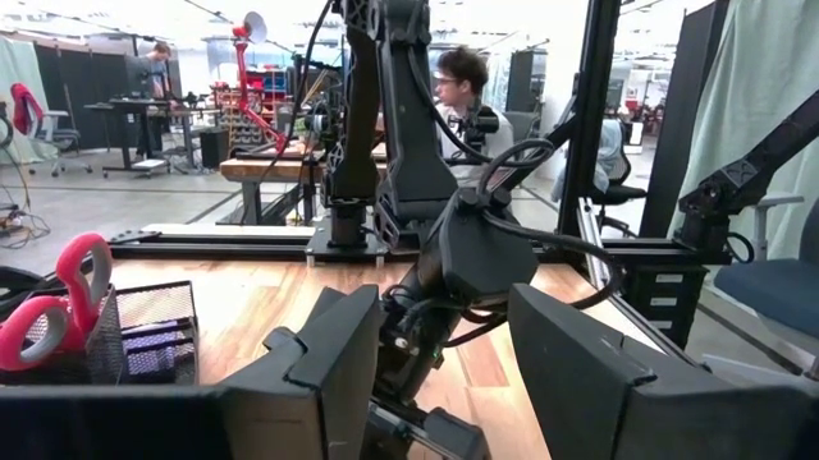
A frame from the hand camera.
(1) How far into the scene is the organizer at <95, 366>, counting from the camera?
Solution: 26.3 cm.
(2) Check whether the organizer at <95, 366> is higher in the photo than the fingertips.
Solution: No.
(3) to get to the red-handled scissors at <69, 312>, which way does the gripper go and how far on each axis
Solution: 21.4 cm to the left, then 7.2 cm down, then 11.5 cm forward.
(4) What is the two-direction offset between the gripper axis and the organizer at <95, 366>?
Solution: 21.4 cm to the left, then 11.4 cm down.
